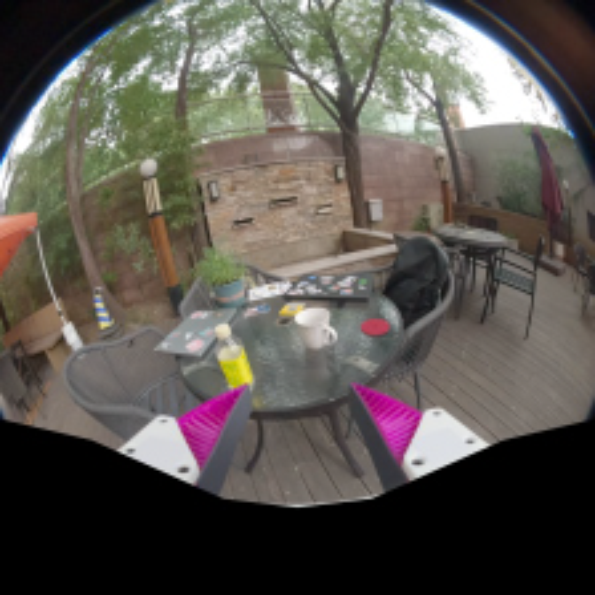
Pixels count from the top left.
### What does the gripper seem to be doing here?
It seems to be approaching the items on an outdoor table, perhaps to pick one up or move it.

### What's the depth of the yellow bottle seen at x=235, y=365 in this frame? (Unit: cm) Write numbers in words.
Forty-nine centimetres

### Need depth of the dark bag seen at x=418, y=282 from the camera. (Unit: cm) Write numbers in words.
Ninety-one centimetres

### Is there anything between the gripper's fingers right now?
No, the gripper is open and doesn't appear to be holding or touching anything.

### Depth of point x=248, y=213 from the viewer? (Unit: cm) Write numbers in words.
Three hundred fifty-eight centimetres

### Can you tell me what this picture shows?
A fisheye view of a wooden patio deck with trees and a stone wall, where an open gripper with pink fingers faces a round glass table holding a mug, a bottle of yellow liquid, a potted plant and sticker-covered items.

### I want to know how far the white cup seen at x=314, y=328 is from the camera. (Unit: cm) Write numbers in words.
Fifty-nine centimetres

